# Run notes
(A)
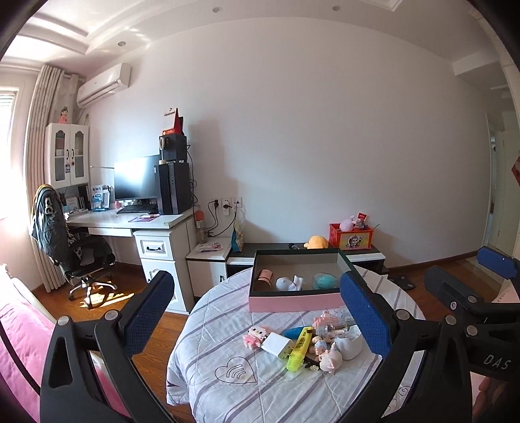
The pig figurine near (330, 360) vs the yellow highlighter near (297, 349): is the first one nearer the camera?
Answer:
Yes.
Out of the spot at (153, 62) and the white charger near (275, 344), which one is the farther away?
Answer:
The spot at (153, 62).
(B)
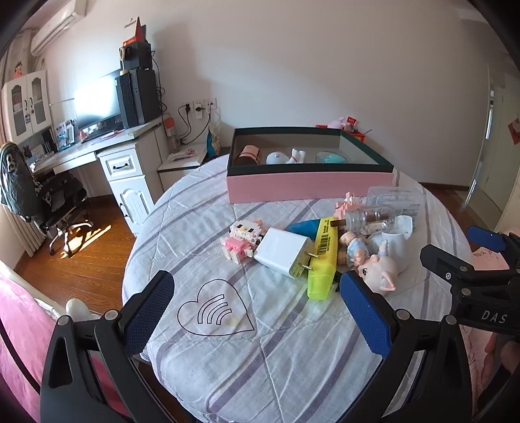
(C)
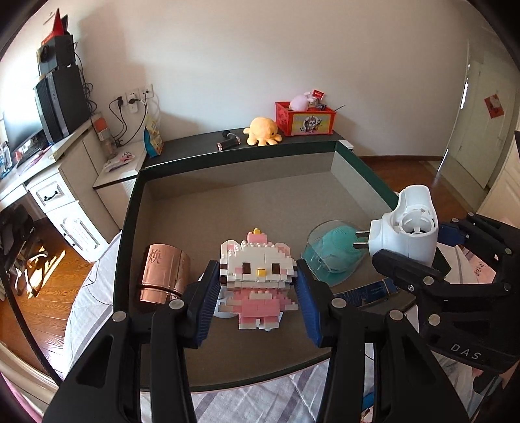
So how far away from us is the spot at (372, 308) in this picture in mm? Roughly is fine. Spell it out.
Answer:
One hundred forty-nine millimetres.
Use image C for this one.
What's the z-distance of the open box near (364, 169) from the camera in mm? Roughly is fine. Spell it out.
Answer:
Two hundred twenty-four millimetres.
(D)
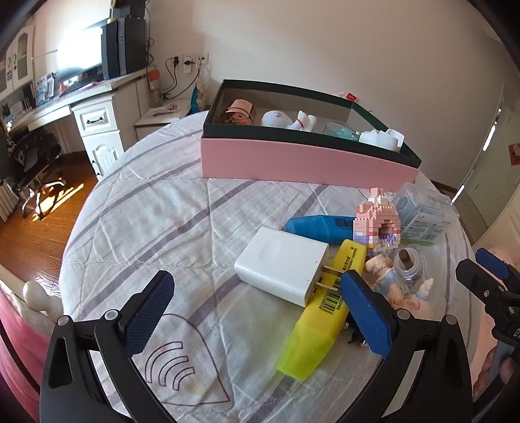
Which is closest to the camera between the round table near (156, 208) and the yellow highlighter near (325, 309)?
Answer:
The yellow highlighter.
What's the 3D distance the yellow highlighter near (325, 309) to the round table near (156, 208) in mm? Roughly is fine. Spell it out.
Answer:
One hundred fifty-four millimetres.
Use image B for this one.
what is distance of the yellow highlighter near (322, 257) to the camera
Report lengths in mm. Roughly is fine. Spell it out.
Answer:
One hundred eighty millimetres.
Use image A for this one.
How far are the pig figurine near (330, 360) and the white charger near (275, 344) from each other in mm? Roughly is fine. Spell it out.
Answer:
One hundred two millimetres.
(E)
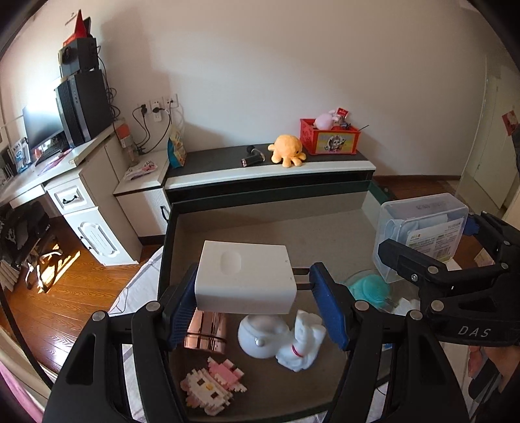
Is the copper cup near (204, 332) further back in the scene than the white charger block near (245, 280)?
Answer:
Yes.
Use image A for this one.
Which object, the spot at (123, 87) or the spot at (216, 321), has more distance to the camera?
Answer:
The spot at (123, 87).
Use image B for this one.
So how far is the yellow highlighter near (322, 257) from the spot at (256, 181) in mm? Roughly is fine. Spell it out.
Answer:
One hundred fifty millimetres.
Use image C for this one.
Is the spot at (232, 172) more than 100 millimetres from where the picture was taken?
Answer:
Yes.
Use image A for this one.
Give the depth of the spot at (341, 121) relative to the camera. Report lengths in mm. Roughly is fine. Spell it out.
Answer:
One thousand four hundred thirty-five millimetres.
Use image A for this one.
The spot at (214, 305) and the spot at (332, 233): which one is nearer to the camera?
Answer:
The spot at (214, 305).
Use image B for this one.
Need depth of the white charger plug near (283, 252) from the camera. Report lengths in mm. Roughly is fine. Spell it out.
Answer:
One hundred eighty-five millimetres.
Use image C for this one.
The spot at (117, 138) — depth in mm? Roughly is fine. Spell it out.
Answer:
Nine hundred sixty-three millimetres.
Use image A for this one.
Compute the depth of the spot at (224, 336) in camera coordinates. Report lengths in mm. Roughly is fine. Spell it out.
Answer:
Three hundred forty-five millimetres.
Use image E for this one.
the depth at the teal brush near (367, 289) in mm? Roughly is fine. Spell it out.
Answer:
One hundred sixty-three millimetres.
